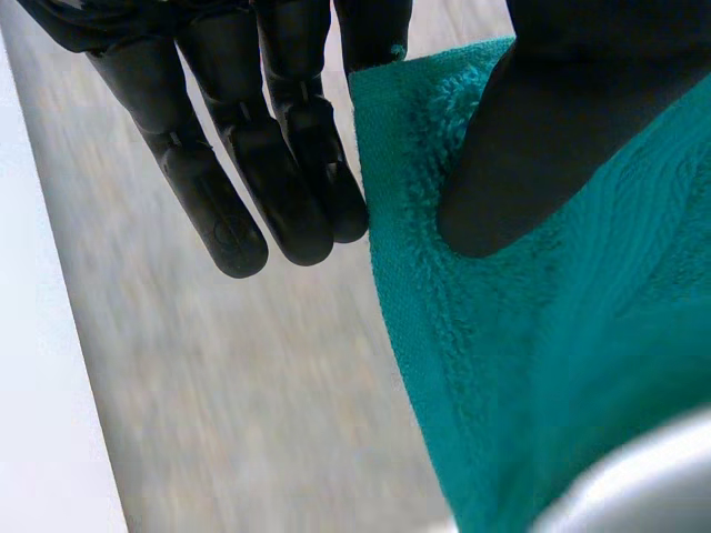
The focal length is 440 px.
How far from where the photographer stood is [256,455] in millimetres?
488

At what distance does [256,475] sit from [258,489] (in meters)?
0.015

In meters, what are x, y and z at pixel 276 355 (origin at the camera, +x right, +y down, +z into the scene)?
(-0.092, 0.098, 0.501)

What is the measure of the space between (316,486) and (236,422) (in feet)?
0.381

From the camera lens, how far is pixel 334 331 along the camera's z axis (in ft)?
1.678

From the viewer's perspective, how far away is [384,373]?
0.513 m

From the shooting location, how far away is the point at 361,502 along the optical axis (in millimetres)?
491

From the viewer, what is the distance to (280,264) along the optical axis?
0.513m

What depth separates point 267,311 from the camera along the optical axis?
505 millimetres

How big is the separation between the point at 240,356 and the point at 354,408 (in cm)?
14.4

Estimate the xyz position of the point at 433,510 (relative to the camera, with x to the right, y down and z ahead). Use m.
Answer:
(0.089, 0.276, 0.497)

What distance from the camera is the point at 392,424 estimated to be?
0.506m

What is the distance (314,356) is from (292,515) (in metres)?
0.178

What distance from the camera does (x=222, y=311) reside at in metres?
0.498

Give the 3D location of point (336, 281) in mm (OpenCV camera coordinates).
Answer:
(-24, 13, 521)

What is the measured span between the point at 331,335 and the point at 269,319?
0.075 meters

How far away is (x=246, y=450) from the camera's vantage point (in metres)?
0.487
